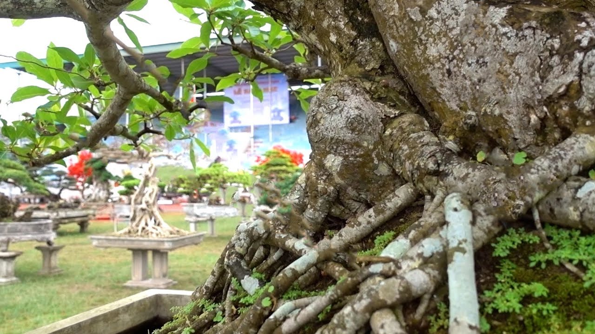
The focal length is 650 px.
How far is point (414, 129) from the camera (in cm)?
113.0
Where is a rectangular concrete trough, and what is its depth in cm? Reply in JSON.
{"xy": [121, 314], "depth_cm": 162.6}
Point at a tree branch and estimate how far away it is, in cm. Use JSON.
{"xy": [284, 67], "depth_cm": 150.1}
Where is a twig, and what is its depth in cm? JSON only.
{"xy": [550, 245], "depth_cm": 98.6}
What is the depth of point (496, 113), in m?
1.071
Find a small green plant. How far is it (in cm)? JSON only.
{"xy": [514, 293], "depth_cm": 94.4}
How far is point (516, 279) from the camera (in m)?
0.969
